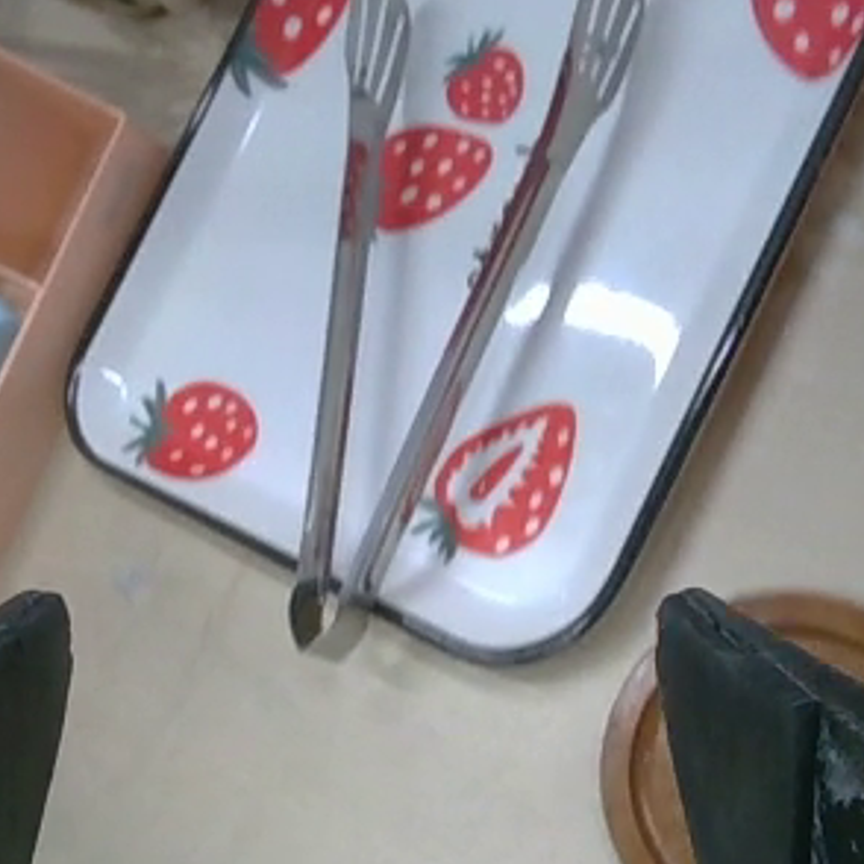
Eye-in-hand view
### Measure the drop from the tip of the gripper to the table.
9.3 in

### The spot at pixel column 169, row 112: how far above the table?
0.0 in

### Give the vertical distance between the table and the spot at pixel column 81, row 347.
0.6 in

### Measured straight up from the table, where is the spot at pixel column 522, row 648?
0.7 in

